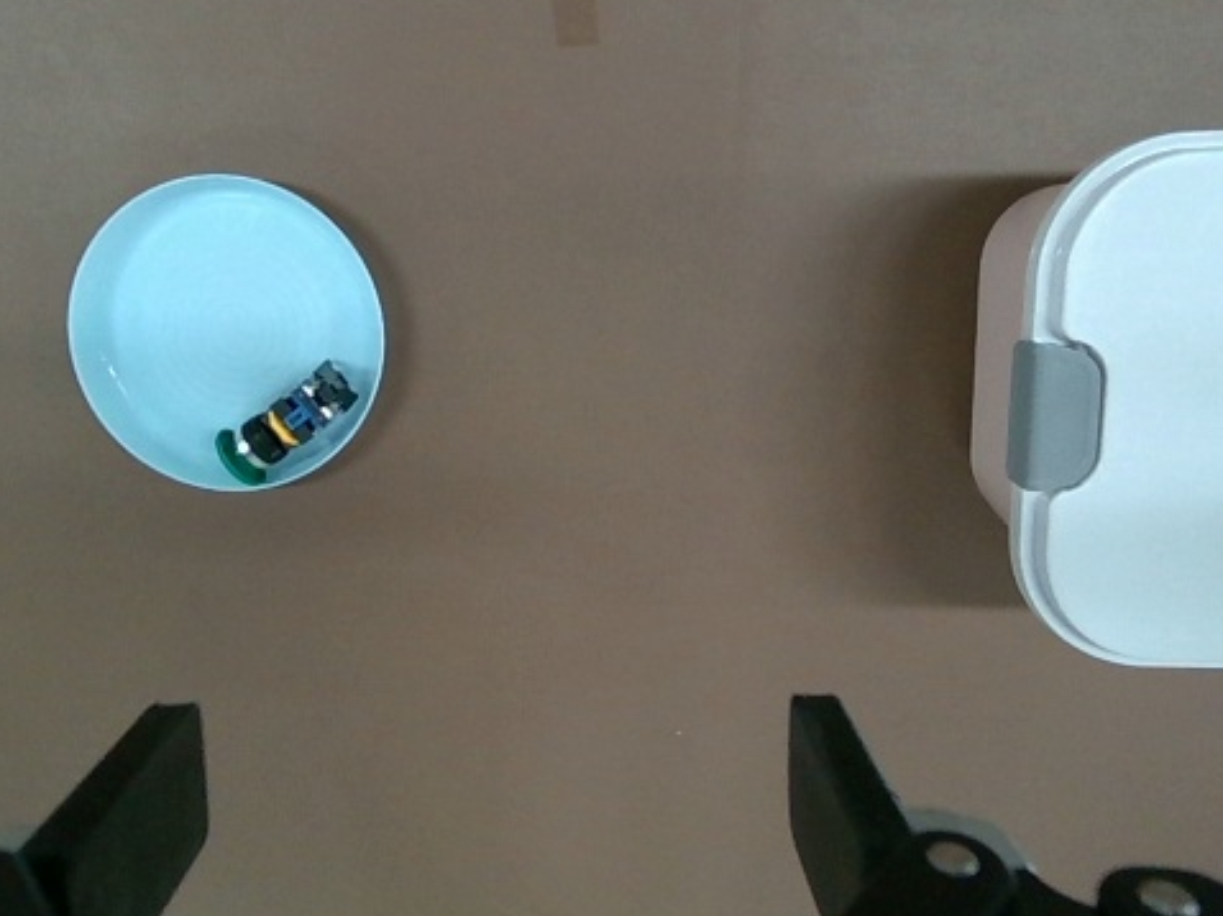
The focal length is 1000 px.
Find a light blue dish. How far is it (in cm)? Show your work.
Pixel: (218, 285)
Endpoints: (226, 175), (226, 489)
Apparent size = 489 − 175 = 314 px
True size ≈ 18.5 cm
Depth = focal length × true size ÷ apparent size = 1000 × 18.5 ÷ 314 = 58.9 cm
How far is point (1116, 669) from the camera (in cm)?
59.5
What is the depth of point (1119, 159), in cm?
40.7
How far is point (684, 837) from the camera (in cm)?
62.8
